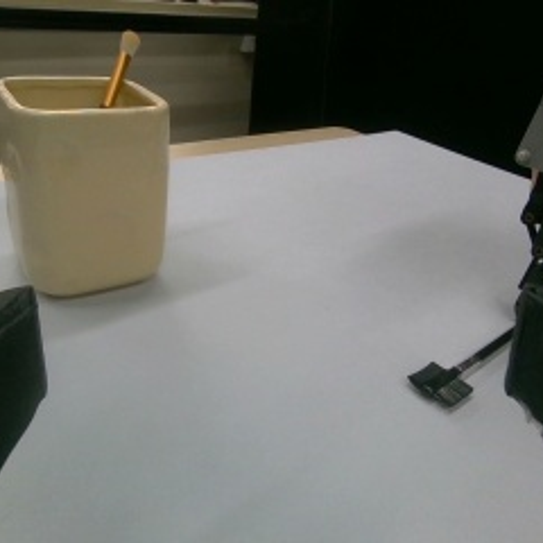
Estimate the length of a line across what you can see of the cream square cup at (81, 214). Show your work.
Real size ≈ 13.3 cm
Edge pixels: (81, 78), (81, 292)
Size in pixels = 292 − 78 = 214 px
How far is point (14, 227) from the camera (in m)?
0.292
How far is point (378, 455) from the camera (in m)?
0.216
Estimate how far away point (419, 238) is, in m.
0.411
